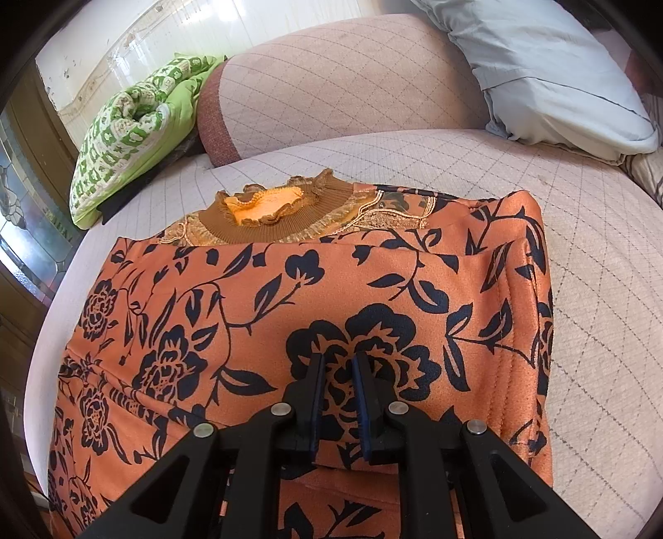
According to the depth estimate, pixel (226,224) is 22.3 centimeters from the camera.
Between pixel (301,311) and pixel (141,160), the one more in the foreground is pixel (301,311).
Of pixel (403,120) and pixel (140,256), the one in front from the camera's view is pixel (140,256).
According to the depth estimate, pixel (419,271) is 13.7 centimeters from the camera.
